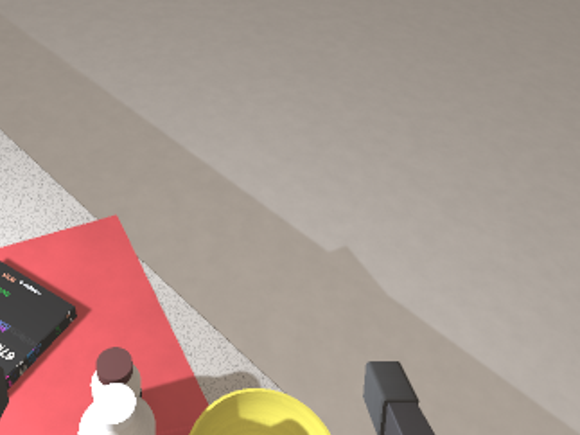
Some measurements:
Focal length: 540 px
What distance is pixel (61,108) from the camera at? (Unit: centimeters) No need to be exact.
Its depth is about 199 cm.
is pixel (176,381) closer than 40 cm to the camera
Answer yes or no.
no
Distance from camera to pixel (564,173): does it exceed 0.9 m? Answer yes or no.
yes
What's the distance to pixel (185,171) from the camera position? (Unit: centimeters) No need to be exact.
The camera is 186 cm from pixel (185,171).
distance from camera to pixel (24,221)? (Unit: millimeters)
653 mm or so.
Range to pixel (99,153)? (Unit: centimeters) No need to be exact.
185 cm, roughly.
